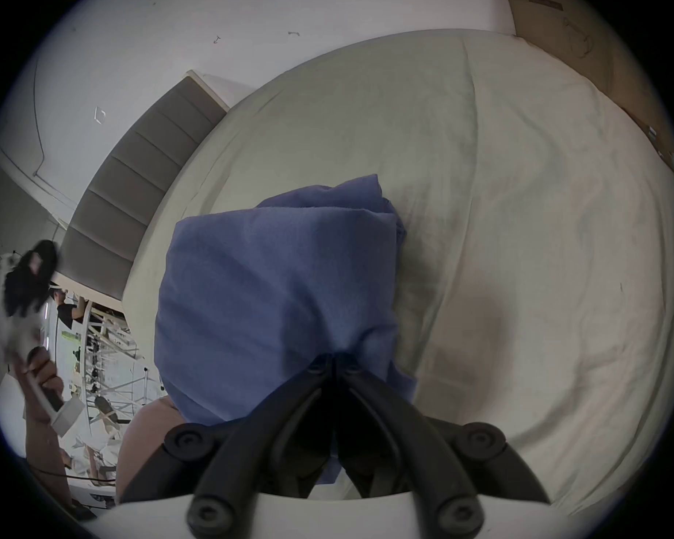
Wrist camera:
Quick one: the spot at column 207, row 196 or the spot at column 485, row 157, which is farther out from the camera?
spot at column 207, row 196

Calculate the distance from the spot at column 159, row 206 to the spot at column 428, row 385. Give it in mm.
980

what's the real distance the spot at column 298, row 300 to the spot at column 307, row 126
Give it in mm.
248

